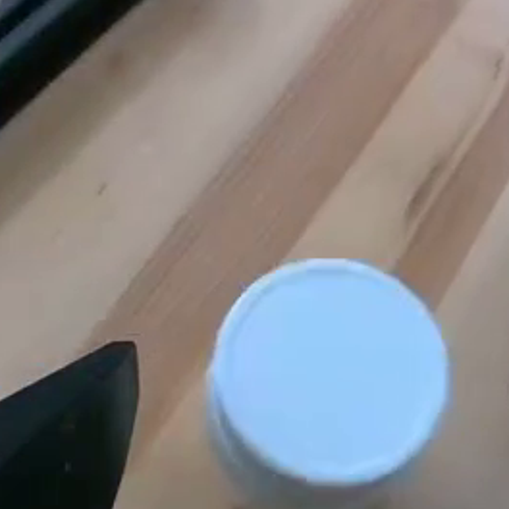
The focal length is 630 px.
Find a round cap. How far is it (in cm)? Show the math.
Location: (328, 363)
Endpoints: (213, 373), (448, 373)
Size in pixels = 448 - 213 = 235 px
Real size ~ 3.5 cm
Depth = focal length * real size / size in pixels = 630 * 3.5 / 235 = 9.4 cm
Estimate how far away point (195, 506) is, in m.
0.15
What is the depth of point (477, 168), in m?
0.20
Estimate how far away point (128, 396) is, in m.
0.10
